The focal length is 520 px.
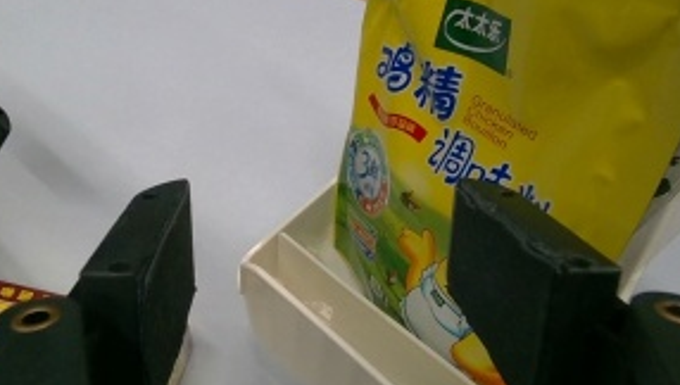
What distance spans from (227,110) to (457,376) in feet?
0.882

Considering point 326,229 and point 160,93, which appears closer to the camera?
point 326,229

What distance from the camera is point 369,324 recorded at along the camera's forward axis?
0.244 metres

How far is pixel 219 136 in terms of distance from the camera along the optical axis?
0.383 meters

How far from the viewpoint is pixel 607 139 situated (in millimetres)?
148

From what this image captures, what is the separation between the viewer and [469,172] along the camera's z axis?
19.8 centimetres

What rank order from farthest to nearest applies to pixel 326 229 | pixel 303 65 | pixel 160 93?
pixel 303 65 > pixel 160 93 > pixel 326 229

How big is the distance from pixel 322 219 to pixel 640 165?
0.596ft

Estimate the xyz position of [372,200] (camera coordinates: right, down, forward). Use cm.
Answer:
(1.5, 0.4, 25.2)

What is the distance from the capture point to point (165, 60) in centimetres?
43.7

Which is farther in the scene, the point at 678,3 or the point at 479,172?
the point at 479,172

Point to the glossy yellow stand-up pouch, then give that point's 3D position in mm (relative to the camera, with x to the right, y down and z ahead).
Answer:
[536, 98], at (60, -29, 168)

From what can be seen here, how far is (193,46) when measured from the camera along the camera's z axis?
455 mm

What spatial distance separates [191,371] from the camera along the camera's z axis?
0.872 ft

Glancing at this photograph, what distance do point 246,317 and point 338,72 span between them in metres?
0.243

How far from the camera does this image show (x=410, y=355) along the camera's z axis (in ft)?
0.768

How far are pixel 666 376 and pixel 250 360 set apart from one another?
0.785 feet

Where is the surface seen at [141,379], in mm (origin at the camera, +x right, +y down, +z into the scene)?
(-28, 26, 69)
